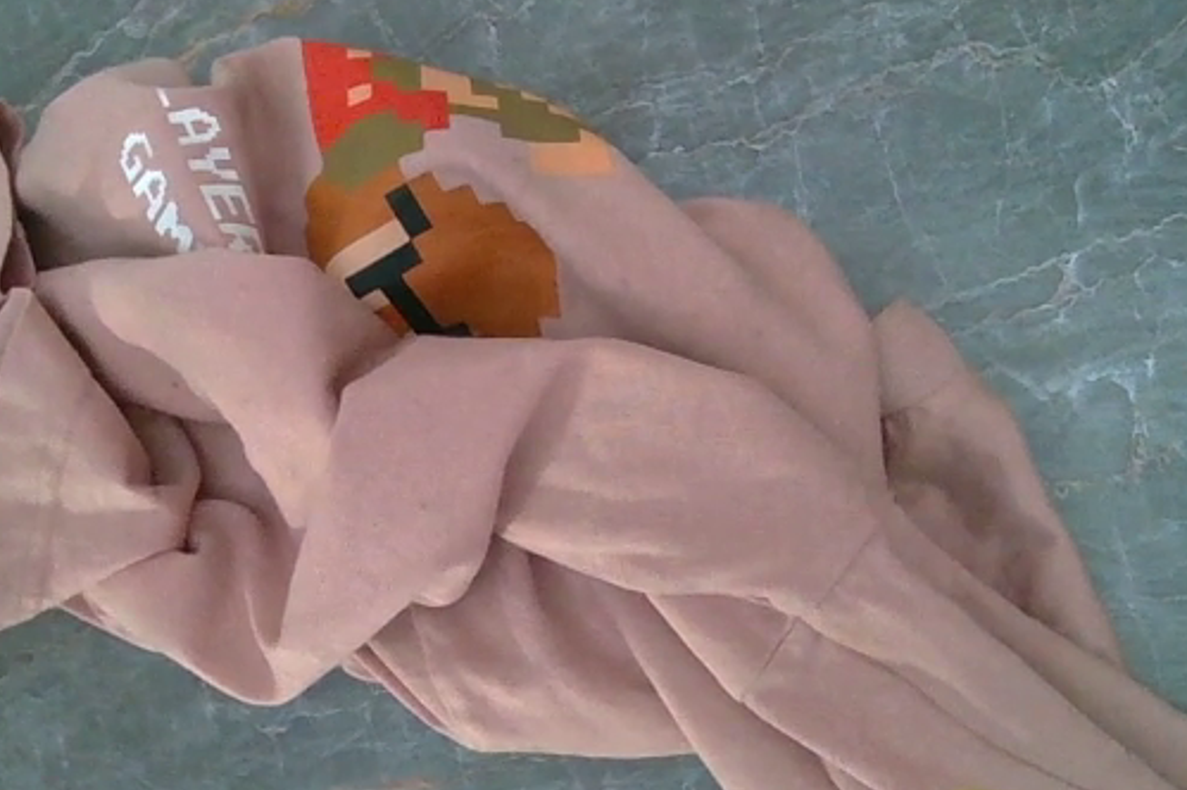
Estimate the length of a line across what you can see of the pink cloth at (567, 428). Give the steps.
True size ≈ 16.0 cm
Edges: (454, 737), (656, 190)
Apparent size = √((656 − 454)² + (737 − 190)²) = 583 px
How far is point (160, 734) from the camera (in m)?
0.342
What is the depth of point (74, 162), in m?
0.279
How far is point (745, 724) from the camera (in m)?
0.239
